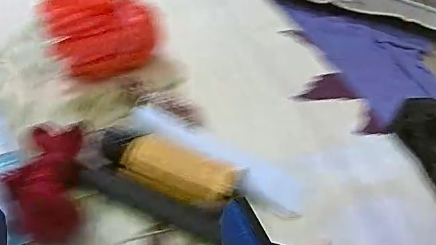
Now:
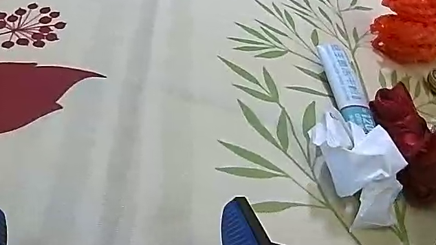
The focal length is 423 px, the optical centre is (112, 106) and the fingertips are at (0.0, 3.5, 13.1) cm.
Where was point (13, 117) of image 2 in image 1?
out of view
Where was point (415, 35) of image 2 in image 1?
[89, 51]
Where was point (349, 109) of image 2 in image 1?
out of view
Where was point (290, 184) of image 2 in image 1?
out of view
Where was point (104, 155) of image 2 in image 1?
out of view
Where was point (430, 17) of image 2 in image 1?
[96, 28]
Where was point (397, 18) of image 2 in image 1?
[67, 41]
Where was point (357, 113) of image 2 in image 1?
out of view
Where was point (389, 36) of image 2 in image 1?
[71, 60]
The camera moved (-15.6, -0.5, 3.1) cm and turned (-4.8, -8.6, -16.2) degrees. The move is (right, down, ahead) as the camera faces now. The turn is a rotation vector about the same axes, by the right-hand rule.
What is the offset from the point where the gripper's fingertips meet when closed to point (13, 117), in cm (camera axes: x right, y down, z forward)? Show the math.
Same point in image 1: out of view, so can't triangulate
Depth by eye ≈ 17.8 cm
Right of the camera = (x - centre x) × depth / focal length = (13 - 112) × 17.8 / 423 = -4.2 cm
Down from the camera = (y - centre y) × depth / focal length = (117 - 106) × 17.8 / 423 = 0.5 cm
From the fingertips = (right, down, depth) - fingertips = (-4.2, 0.5, 17.8) - (0.0, 3.5, 13.1) = (-4.2, -3.0, 4.7) cm
Would closing now pinch that exact spot? no
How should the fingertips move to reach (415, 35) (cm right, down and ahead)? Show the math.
Same point in image 1: (89, 51)
Lens distortion: too large to triangulate
Depth by eye ≈ 20.8 cm
Right of the camera ≈ 18.6 cm
Down from the camera ≈ -4.3 cm
From the fingertips = (right, down, depth) - fingertips = (18.6, -4.3, 20.8) - (0.0, 3.5, 13.1) = (18.6, -7.8, 7.7) cm
Would closing now pinch that exact spot? no
